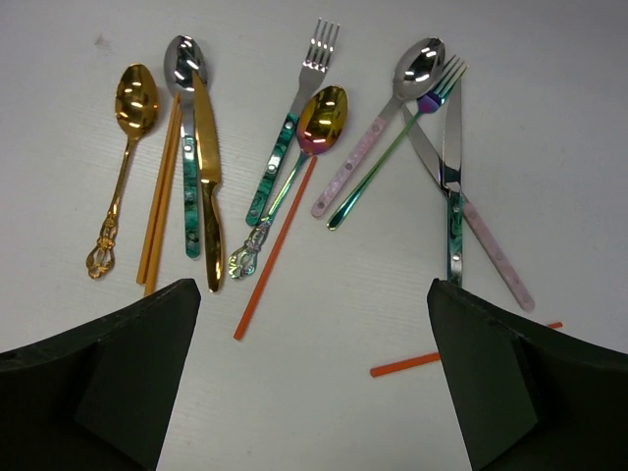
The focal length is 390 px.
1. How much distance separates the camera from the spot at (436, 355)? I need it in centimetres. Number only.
35.3
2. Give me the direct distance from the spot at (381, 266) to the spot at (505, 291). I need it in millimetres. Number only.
121
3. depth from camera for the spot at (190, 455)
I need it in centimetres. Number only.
33.9
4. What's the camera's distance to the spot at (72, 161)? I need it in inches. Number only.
14.6
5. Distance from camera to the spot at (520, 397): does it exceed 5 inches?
nope
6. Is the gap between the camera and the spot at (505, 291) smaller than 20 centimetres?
nope
